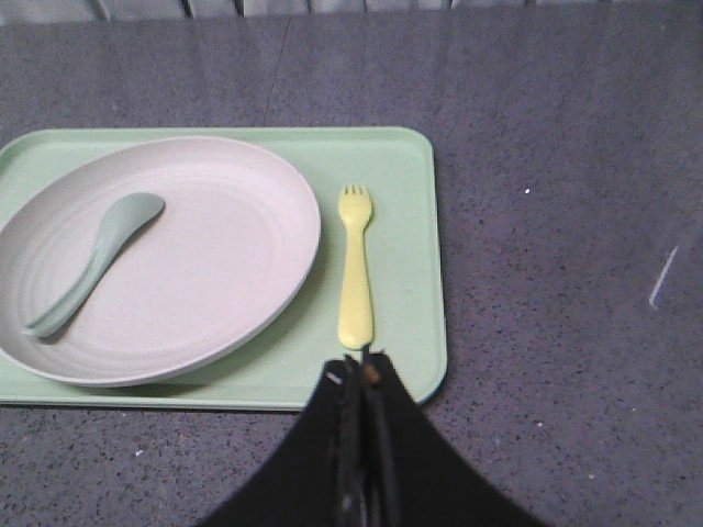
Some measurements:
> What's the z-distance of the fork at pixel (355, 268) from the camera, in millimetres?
369 millimetres
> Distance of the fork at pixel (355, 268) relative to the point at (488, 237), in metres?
0.10 metres
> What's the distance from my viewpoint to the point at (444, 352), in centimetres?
31 centimetres
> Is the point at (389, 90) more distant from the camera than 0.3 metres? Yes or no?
Yes
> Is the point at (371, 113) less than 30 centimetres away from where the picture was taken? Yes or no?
No
